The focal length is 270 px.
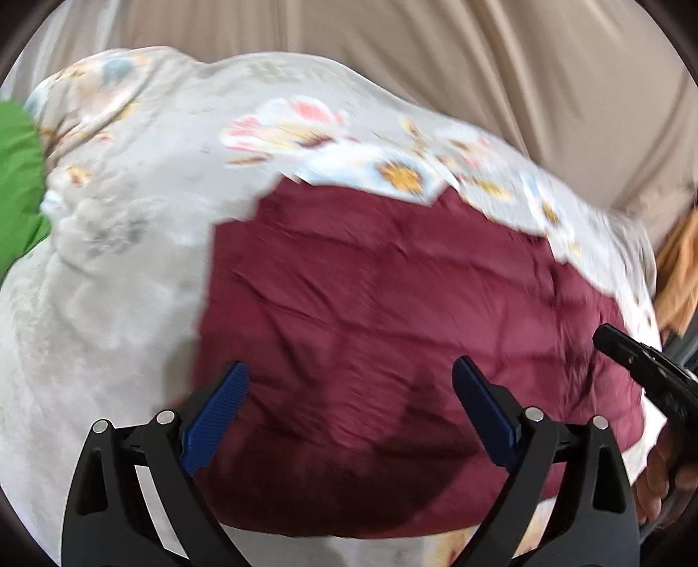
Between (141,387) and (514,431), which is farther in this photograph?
(141,387)

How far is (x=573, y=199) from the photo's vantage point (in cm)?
49.4

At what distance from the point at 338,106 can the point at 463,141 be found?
24.7cm

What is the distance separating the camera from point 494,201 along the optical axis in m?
0.367

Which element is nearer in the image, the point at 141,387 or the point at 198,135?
the point at 141,387

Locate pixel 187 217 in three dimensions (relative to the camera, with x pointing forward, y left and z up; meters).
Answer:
(0.215, 0.151, 0.062)

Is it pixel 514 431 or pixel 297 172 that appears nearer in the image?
pixel 514 431

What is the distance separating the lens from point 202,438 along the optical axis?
64 mm

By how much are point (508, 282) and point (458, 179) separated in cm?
25.6

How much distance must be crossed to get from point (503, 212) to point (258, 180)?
0.357 meters

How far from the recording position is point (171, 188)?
23.4cm

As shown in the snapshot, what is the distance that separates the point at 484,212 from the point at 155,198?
0.429 metres

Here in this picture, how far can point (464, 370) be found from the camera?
0.327 feet

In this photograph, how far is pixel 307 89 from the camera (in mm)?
374

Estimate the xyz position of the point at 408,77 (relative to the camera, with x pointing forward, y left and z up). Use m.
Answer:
(0.415, -0.120, 0.417)

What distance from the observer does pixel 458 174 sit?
1.220 ft

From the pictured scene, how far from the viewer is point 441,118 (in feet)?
1.559
